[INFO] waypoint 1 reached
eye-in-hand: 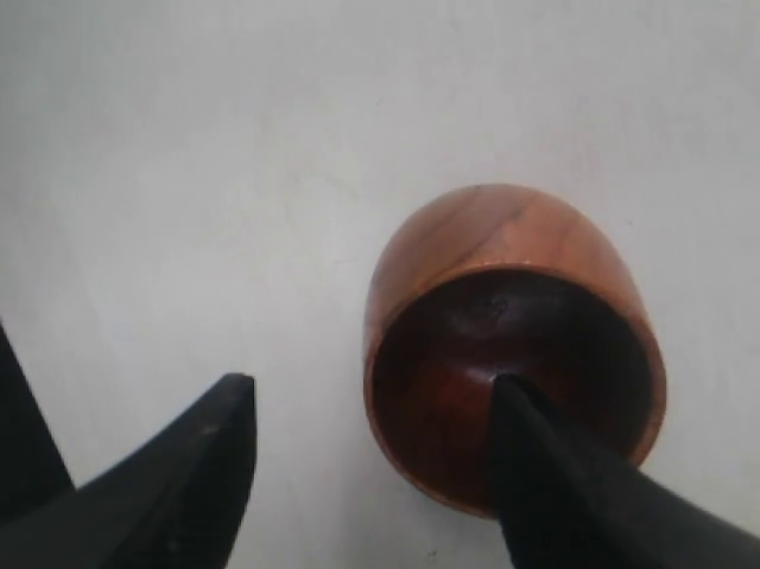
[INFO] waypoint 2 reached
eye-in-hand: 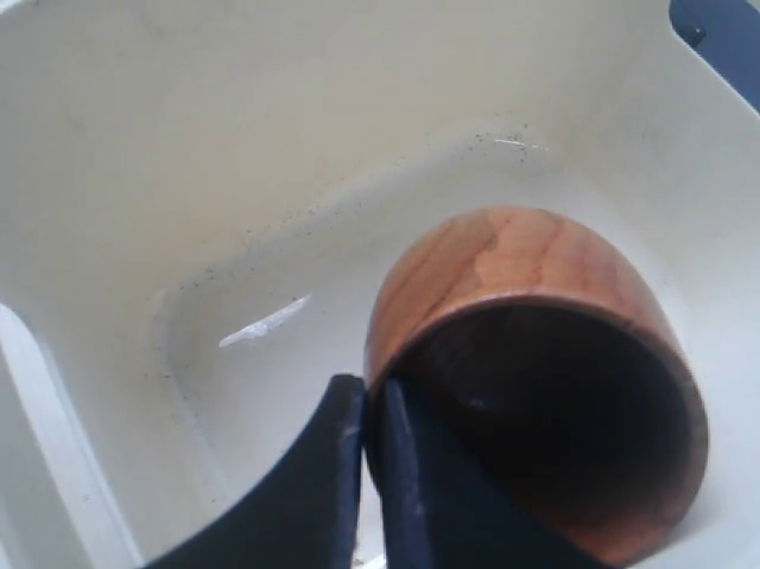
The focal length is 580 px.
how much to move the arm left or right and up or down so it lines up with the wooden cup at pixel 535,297 The horizontal and vertical correction to target the wooden cup at pixel 535,297 is 1.0 inches to the right and 1.3 inches up.
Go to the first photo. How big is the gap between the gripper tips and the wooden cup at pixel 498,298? The gap between the jaw tips and the wooden cup at pixel 498,298 is about 2.5 inches.
